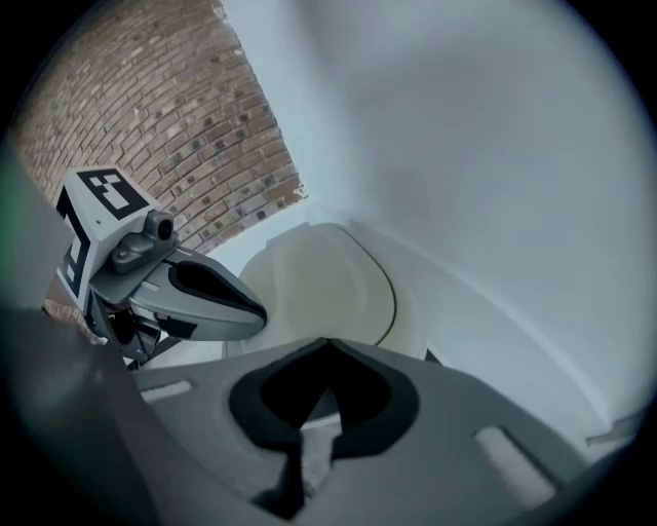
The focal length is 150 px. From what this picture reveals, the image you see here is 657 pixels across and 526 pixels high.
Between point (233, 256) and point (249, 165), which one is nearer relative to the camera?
point (249, 165)

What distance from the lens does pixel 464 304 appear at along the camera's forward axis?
187 millimetres

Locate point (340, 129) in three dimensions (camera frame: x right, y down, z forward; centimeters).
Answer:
(2.0, -25.6, 24.7)

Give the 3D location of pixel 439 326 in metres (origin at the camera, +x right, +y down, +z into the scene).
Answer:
(0.221, 0.130, 0.262)

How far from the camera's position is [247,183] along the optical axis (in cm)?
61.2

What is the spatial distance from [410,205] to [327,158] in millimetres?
263

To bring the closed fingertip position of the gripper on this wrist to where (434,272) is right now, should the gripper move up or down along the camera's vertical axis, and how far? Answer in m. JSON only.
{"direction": "up", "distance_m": 0.035}

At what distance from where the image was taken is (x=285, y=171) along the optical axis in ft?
2.15

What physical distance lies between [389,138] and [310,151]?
33.8 cm

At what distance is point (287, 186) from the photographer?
0.69m

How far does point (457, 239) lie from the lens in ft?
0.53

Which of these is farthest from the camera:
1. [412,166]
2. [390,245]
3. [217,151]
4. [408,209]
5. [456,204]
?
[217,151]

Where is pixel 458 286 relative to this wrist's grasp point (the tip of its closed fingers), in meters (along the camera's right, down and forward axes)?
(0.193, -0.018, 0.081)

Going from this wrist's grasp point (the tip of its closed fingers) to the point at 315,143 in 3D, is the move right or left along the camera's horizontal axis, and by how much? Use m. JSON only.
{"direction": "left", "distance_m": 0.033}

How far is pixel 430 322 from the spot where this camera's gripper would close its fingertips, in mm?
296

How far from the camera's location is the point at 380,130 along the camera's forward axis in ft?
0.58

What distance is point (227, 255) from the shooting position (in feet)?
2.29

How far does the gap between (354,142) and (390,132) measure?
0.09m

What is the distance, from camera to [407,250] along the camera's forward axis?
0.27 metres

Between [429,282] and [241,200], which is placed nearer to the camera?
[429,282]

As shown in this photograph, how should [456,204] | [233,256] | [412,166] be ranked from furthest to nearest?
[233,256]
[412,166]
[456,204]

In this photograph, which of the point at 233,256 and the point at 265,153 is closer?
the point at 265,153

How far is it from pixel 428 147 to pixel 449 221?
0.297 ft

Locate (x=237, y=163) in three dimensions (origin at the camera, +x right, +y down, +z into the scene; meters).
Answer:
(-0.403, -0.427, 0.552)

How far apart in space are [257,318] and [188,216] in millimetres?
783

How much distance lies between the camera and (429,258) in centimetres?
22.2

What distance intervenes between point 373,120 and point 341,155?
130mm
